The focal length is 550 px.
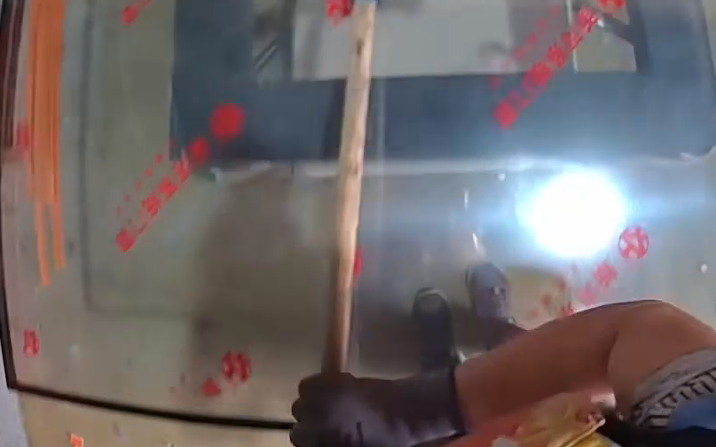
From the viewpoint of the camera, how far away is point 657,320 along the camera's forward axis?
33.7 centimetres

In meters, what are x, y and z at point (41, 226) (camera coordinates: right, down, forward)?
(-0.922, 0.032, 1.402)

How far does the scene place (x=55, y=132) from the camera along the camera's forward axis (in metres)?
1.41

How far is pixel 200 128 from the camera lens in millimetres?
651

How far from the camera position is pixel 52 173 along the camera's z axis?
140.3cm

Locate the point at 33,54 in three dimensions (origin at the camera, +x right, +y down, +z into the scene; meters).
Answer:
(-0.993, -0.488, 1.391)

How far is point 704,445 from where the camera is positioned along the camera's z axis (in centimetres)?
20.4

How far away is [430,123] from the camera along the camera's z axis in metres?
0.65

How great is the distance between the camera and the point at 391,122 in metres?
0.68

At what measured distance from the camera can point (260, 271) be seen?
1265 mm

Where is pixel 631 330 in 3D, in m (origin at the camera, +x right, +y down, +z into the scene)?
(0.193, 0.081, 0.349)

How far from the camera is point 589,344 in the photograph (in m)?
0.36
